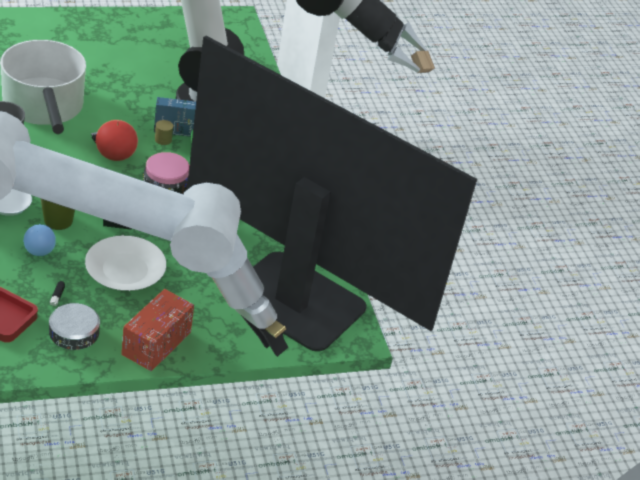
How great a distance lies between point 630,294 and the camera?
152.12 inches

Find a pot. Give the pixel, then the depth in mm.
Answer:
(44, 71), 2740 mm

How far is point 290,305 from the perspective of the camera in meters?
2.323

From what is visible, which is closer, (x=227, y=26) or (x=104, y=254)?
(x=104, y=254)

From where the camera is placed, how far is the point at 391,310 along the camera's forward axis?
3.655 meters

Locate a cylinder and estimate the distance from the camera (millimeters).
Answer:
(164,132), 2622 millimeters

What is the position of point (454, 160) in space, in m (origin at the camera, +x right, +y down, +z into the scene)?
(0.441, -0.261, 4.237)

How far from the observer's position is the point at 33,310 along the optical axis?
7.267 feet

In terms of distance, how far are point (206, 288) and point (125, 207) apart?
552 millimetres

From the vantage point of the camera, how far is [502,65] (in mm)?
4721

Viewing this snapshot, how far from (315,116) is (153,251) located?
0.464 meters

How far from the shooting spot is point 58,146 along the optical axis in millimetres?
2588

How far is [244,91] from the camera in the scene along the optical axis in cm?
216.5

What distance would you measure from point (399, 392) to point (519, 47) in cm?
188.3

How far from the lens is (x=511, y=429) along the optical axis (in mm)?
3384

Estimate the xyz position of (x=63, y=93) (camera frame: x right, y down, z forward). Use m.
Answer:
(-0.516, -0.295, 2.600)

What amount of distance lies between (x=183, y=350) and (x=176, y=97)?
704mm

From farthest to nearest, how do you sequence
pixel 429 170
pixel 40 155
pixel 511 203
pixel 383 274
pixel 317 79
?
pixel 511 203
pixel 317 79
pixel 383 274
pixel 429 170
pixel 40 155

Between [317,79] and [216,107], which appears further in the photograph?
[317,79]
